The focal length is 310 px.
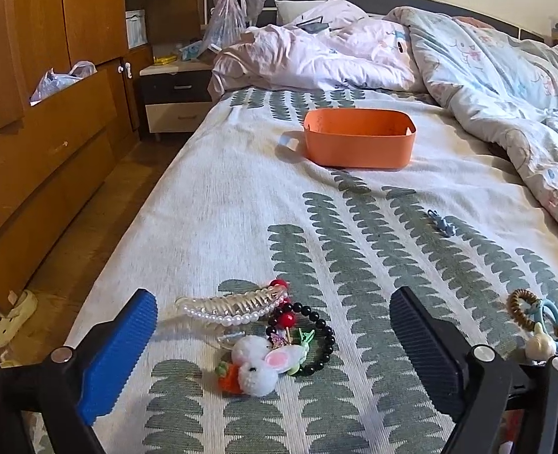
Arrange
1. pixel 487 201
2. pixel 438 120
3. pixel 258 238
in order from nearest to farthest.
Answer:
pixel 258 238 < pixel 487 201 < pixel 438 120

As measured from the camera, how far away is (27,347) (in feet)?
2.048

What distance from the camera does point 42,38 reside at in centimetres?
70.0

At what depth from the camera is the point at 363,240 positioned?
38.0 centimetres

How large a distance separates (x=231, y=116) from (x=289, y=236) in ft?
1.474

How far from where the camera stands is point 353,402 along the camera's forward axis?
22.1 centimetres

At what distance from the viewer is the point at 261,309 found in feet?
0.876

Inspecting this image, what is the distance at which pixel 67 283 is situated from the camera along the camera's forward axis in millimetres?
820

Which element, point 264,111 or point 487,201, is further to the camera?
point 264,111

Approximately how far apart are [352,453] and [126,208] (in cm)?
118.9

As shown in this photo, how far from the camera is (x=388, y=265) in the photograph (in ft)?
1.109

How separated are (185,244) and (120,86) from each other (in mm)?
1377

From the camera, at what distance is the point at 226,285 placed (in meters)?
0.313

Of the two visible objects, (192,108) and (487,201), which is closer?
(487,201)

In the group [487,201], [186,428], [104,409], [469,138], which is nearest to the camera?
[104,409]

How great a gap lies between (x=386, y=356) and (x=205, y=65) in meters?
1.498

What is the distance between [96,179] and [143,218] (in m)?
0.825

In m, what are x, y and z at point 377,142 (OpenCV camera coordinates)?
(0.160, -0.134, 0.468)

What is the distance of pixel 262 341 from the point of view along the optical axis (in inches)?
9.30

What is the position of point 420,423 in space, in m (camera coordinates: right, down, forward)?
(0.115, 0.161, 0.195)

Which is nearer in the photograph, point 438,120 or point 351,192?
point 351,192

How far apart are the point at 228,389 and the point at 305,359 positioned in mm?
74

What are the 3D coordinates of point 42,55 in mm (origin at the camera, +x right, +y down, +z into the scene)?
(-840, -592, 728)
